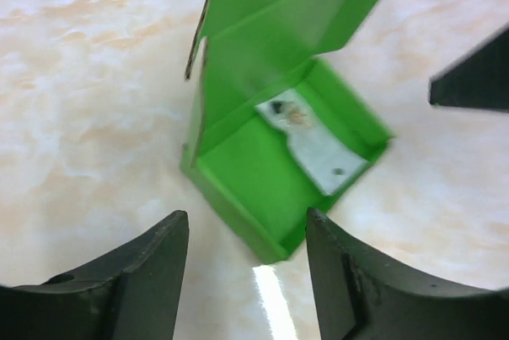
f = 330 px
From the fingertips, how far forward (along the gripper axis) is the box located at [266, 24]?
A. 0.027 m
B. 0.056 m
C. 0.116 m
B. 0.056 m

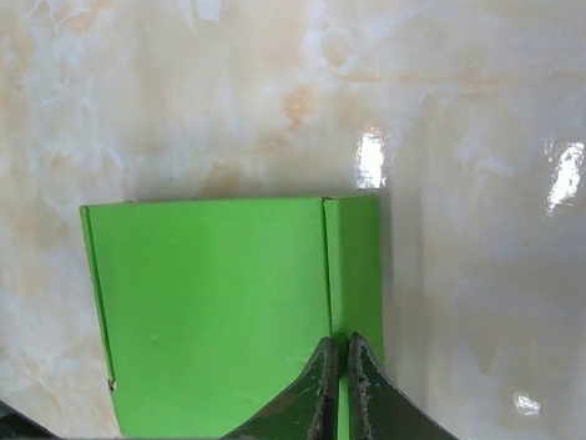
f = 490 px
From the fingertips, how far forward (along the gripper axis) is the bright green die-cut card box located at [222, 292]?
0.024 m.

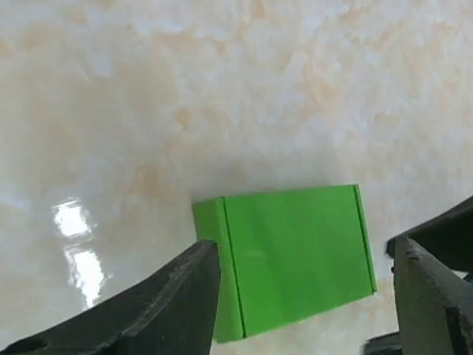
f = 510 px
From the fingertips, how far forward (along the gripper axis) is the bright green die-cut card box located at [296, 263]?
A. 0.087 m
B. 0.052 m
A. 0.087 m

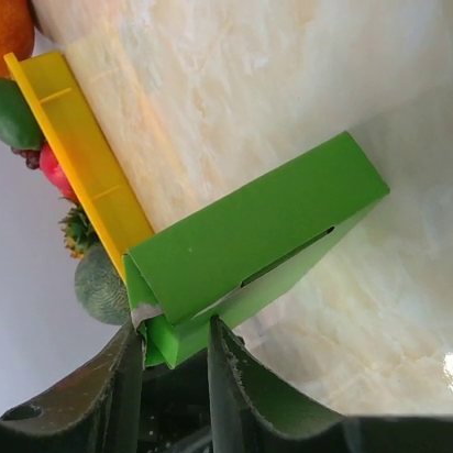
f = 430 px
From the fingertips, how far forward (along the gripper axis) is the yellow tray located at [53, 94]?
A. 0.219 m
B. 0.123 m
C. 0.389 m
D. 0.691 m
C. 0.389 m

